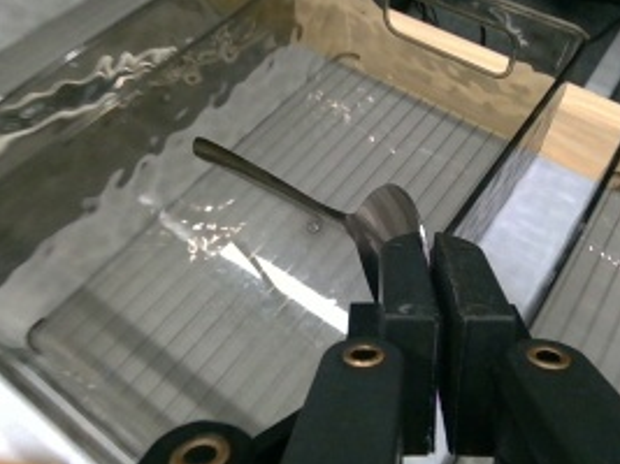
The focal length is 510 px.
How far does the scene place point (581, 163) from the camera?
0.864 ft

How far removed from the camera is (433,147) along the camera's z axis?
0.284m

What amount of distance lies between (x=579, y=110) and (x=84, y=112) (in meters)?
0.264

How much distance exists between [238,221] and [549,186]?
0.557 ft

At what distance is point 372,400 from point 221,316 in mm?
192

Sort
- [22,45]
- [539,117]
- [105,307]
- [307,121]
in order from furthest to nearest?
[22,45] > [307,121] > [105,307] > [539,117]

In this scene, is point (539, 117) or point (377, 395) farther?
point (539, 117)

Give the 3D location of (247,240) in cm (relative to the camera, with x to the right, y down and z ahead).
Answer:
(-3.1, 0.4, 26.6)

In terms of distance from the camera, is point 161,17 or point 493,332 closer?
point 493,332

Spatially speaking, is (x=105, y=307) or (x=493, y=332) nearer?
(x=493, y=332)

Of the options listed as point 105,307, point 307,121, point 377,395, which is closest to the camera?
point 377,395

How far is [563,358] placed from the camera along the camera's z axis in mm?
64

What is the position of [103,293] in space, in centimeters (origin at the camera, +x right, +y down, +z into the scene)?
(-9.9, 3.0, 26.0)

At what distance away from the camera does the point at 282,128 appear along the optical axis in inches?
12.08

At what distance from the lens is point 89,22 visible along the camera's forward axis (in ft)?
1.237

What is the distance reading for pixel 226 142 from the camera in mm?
305

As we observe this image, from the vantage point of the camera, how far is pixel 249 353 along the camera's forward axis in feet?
0.762

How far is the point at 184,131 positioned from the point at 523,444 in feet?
0.921

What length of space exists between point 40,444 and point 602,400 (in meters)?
0.234

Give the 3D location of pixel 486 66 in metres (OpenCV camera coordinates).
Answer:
(0.099, -0.093, 0.273)

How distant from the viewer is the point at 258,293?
24.8cm

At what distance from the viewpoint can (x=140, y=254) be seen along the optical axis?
270mm

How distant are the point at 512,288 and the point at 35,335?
0.743ft
